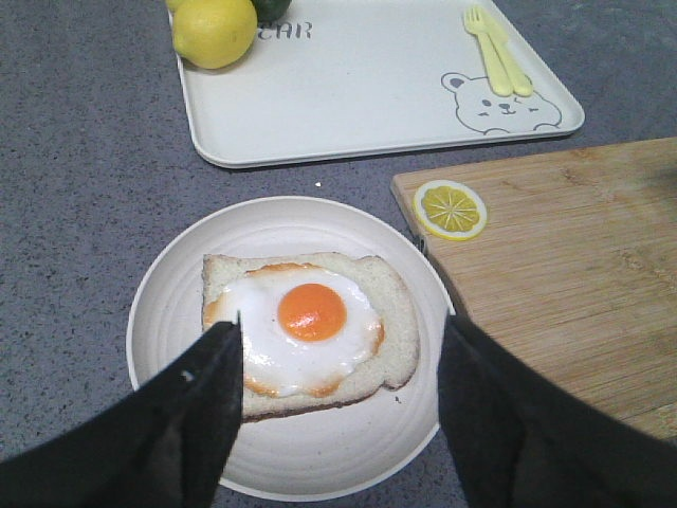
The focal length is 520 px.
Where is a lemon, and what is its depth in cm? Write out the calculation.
Position in the image: (450, 209)
Edges: (413, 197), (485, 222)
Apparent span = √((485 − 413)² + (222 − 197)²) = 76 px
Physical span ≈ 5.7 cm
Distance from the camera = focal length × physical span / apparent span = 520 × 5.7 / 76 = 39.0 cm
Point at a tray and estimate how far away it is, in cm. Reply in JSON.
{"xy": [346, 78], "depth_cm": 50.6}
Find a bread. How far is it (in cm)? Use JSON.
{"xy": [388, 369], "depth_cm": 31.3}
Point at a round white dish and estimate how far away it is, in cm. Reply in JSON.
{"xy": [318, 455], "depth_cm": 28.9}
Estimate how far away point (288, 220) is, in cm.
37.5
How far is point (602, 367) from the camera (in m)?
0.336
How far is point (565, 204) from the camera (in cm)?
42.3
